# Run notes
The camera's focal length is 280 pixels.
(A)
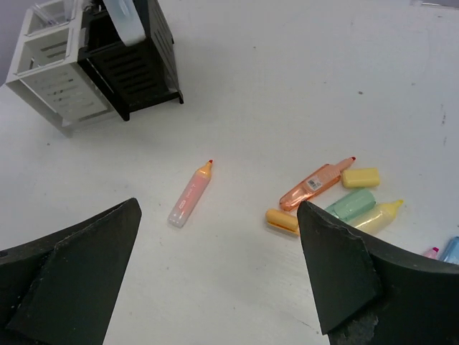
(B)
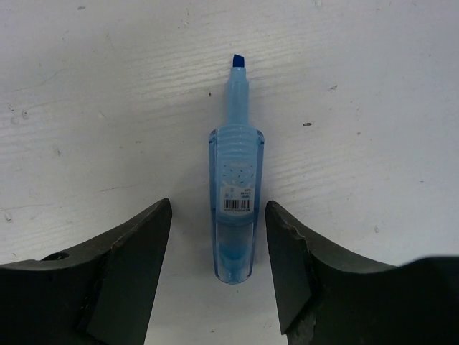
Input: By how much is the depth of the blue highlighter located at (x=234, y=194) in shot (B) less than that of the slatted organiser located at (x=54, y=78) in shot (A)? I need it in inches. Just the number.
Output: 10.2
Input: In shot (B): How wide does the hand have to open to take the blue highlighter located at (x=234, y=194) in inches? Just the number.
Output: 1.0
